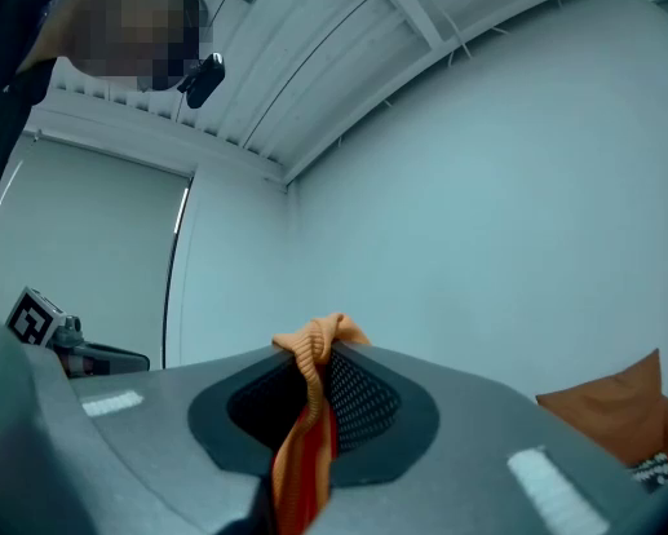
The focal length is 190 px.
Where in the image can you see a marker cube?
(30,319)

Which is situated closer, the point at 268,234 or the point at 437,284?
the point at 437,284

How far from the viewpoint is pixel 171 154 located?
4.173 ft

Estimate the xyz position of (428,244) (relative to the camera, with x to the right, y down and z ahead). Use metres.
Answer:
(0.510, -0.116, 0.997)

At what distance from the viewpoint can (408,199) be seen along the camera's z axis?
109.2cm

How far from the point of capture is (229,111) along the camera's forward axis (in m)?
1.229

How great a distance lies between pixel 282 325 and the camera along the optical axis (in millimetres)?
1620

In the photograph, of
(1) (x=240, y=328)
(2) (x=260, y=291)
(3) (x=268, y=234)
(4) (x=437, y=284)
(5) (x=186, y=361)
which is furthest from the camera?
(3) (x=268, y=234)

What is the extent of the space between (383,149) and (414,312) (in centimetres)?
111.8

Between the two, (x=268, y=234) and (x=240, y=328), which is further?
(x=268, y=234)

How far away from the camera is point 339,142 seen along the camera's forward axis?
5.218 feet

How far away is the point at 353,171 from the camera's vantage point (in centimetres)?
143.9

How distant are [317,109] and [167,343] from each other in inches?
83.62

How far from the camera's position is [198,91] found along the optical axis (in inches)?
8.28

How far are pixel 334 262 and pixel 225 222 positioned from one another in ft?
3.202

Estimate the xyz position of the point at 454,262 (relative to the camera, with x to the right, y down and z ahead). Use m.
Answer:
(0.597, -0.014, 0.892)

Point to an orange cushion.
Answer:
[618,418]

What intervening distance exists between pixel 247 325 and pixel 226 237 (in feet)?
2.402

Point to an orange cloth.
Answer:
(304, 445)

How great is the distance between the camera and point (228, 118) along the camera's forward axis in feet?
4.223
